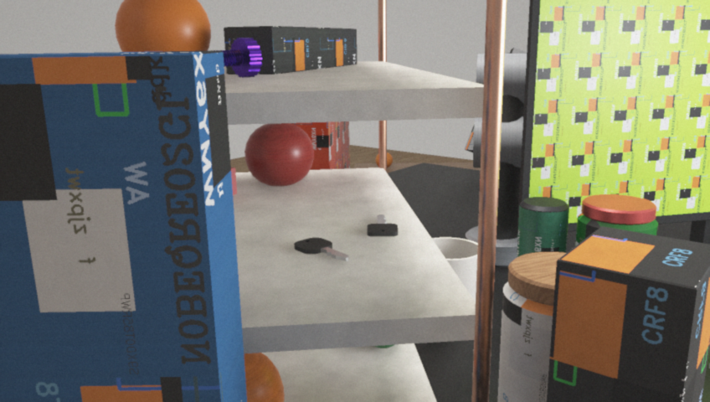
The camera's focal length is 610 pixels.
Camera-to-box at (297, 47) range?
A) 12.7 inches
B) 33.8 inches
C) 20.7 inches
C) 20.7 inches
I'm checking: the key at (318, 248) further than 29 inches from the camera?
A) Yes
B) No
B) No
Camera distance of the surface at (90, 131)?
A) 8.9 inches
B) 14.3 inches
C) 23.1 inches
A) 8.9 inches
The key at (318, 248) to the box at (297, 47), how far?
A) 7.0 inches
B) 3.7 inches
A) 7.0 inches
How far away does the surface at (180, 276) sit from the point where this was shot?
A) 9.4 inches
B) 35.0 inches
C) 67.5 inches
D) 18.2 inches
A) 9.4 inches
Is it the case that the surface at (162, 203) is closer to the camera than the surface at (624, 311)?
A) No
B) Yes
B) Yes
